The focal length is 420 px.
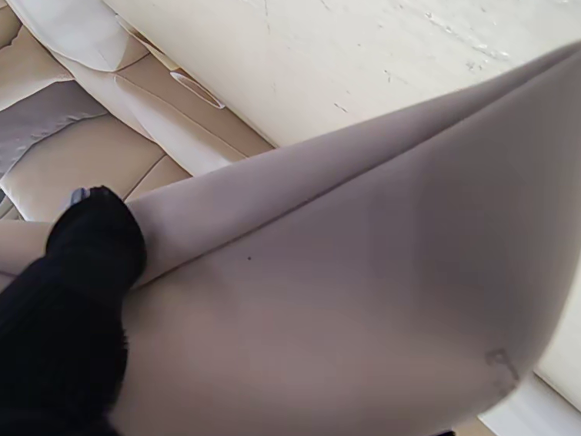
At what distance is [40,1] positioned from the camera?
2.451 feet

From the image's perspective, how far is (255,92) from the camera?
491 millimetres

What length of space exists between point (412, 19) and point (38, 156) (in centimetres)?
55.3

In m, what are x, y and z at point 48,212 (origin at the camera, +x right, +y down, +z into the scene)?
(-0.328, -0.008, 0.527)

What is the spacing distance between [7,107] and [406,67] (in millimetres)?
667

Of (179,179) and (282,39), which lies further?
(179,179)

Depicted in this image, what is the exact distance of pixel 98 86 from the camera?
66.5 cm

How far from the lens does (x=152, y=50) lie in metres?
0.676

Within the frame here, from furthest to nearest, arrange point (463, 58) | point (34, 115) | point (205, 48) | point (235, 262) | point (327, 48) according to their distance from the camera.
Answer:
1. point (34, 115)
2. point (205, 48)
3. point (327, 48)
4. point (463, 58)
5. point (235, 262)

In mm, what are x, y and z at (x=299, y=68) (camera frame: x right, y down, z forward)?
(6, -127, 376)

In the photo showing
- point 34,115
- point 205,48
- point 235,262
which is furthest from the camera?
point 34,115

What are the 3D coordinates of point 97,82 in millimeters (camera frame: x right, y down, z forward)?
(-321, -225, 672)

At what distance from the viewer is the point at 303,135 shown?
1.544 feet

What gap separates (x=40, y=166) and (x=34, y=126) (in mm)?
90

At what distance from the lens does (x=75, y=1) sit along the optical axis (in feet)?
2.421

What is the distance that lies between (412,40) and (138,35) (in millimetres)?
577

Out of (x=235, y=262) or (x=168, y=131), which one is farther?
(x=168, y=131)

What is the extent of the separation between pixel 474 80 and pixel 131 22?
2.049 feet

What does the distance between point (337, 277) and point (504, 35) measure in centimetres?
15.7

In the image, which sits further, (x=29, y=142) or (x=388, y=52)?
(x=29, y=142)

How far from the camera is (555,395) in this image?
1.361 feet

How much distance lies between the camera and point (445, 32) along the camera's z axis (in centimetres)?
23.1

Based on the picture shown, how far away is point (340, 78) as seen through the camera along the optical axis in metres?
0.338
